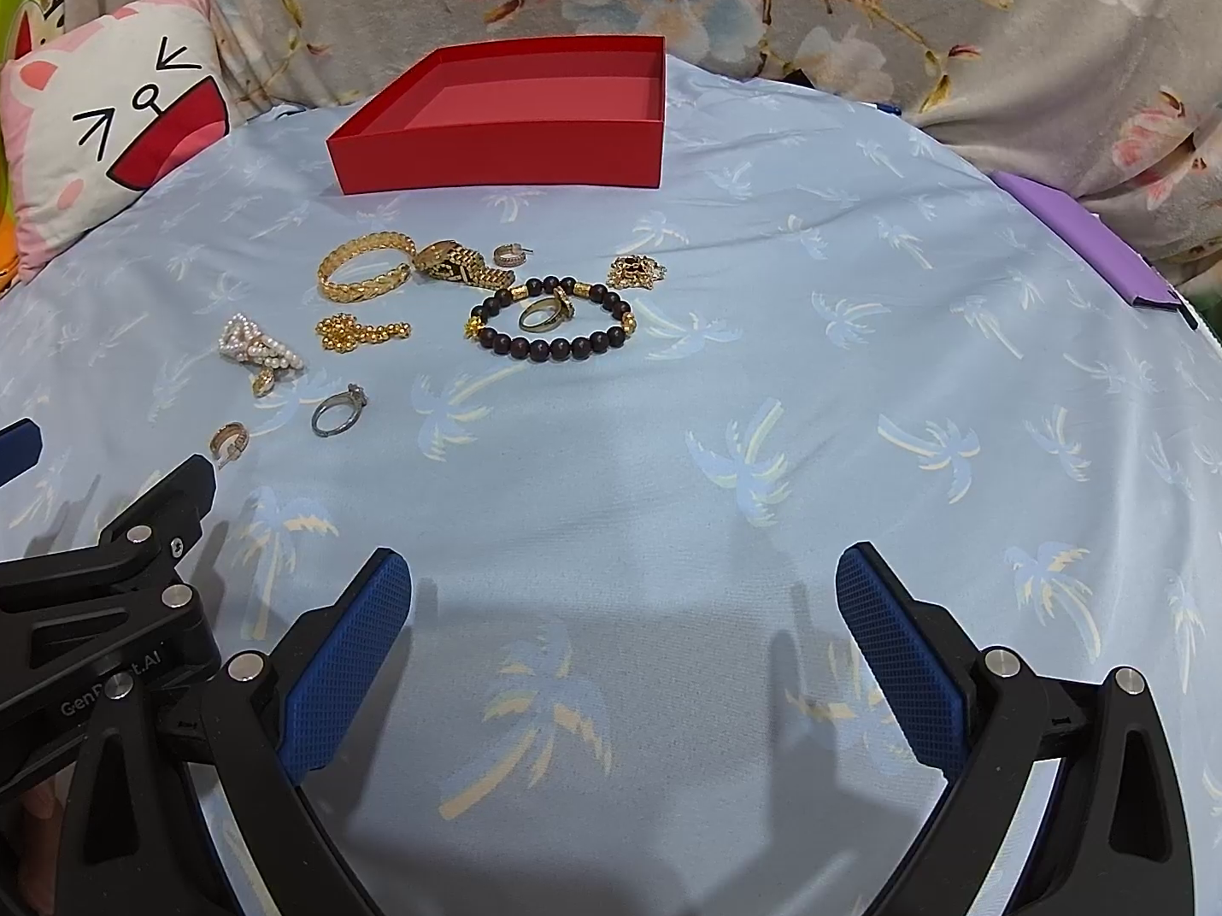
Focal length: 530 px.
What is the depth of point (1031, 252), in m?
0.34
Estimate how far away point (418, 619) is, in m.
0.13
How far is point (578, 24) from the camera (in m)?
0.49
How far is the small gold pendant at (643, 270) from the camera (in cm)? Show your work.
Physical size: about 2.9 cm
Endpoints: (606, 272), (665, 270)
Apparent size = sqrt((665 - 606)^2 + (272 - 270)^2) = 59 px
Depth = focal length * physical size / apparent size = 530 * 2.9 / 59 = 26.1 cm
